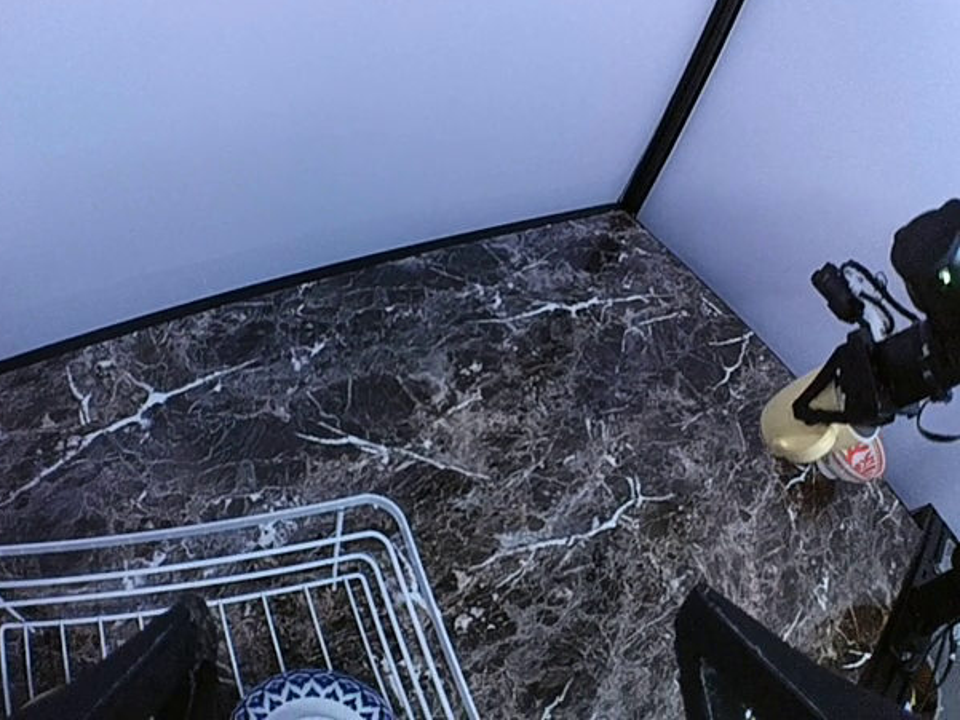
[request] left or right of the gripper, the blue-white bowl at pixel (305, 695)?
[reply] Left
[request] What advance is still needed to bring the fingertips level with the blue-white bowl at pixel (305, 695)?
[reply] 9.3 cm
